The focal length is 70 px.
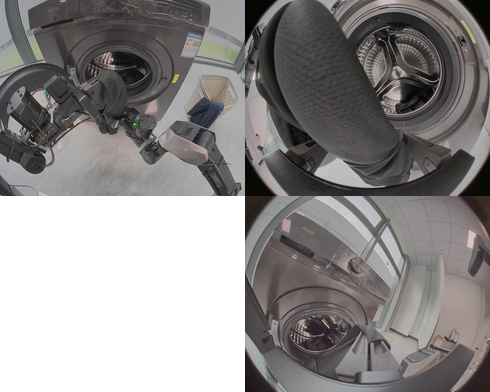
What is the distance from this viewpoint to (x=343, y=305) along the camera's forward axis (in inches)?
9.16

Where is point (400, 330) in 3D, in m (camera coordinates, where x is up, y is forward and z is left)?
(-1.270, 1.972, -1.132)

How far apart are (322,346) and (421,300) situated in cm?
273.0

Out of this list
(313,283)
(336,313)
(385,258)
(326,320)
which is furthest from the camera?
(385,258)

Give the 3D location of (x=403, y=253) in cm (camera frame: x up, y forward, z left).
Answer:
(156.2, 211.7, -137.9)

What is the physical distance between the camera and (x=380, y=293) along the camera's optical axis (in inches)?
13.19

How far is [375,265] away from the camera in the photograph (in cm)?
134.5

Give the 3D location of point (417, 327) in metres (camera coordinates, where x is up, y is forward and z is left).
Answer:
(-1.174, 1.769, -1.730)

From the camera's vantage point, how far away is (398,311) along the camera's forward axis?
86.47 inches

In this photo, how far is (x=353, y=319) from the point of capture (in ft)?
0.901

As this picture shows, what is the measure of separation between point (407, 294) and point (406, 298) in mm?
145

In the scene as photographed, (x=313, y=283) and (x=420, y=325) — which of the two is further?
(x=420, y=325)

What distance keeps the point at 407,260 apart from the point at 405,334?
2.667 meters

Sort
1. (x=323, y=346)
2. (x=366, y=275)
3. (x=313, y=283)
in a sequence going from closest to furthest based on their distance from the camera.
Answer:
(x=313, y=283), (x=366, y=275), (x=323, y=346)

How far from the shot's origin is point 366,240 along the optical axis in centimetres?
106.3

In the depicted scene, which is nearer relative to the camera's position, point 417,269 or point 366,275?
point 366,275

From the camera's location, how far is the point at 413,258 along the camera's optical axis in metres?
2.076

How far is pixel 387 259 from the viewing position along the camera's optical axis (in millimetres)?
1593

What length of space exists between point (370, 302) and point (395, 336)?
2128 mm

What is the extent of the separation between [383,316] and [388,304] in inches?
15.20

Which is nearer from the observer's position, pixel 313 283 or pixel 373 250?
pixel 313 283

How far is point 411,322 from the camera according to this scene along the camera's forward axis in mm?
1846

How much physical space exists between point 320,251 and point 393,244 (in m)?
2.223
